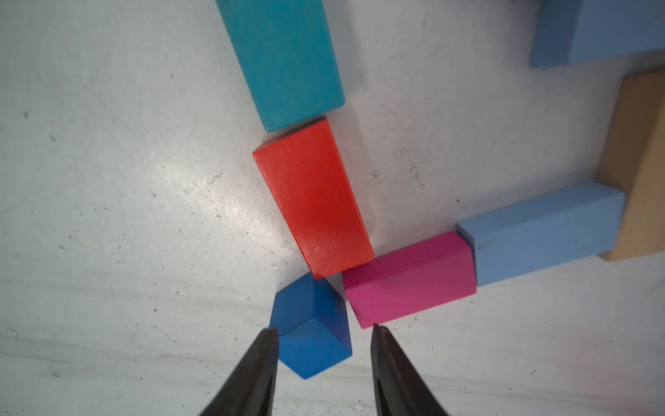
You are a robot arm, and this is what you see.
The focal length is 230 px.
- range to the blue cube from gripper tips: 10 millimetres.
